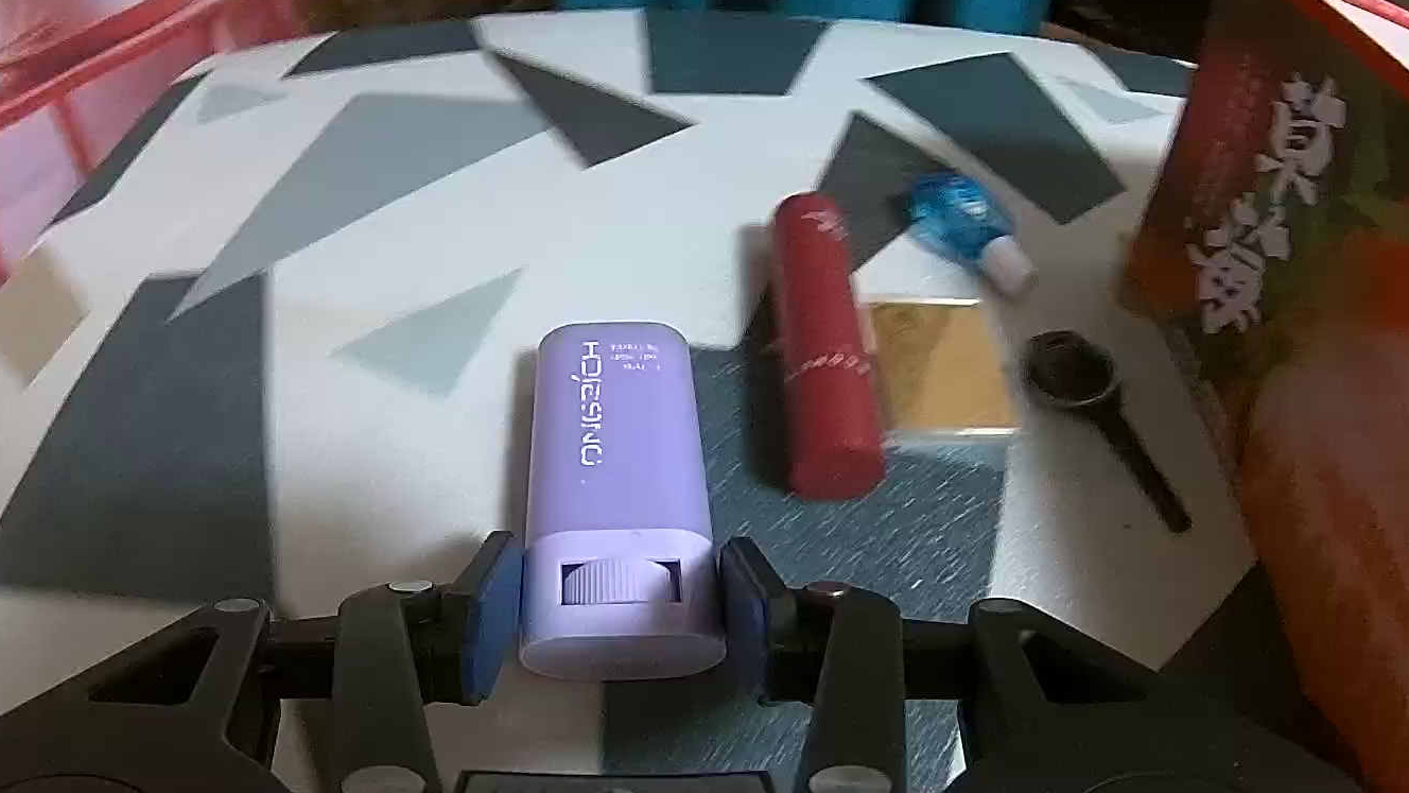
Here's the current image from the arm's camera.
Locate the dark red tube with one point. (x=823, y=349)
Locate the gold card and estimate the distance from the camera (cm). (x=945, y=365), 21.4 centimeters
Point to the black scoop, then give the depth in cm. (x=1099, y=413), 20.0 centimeters
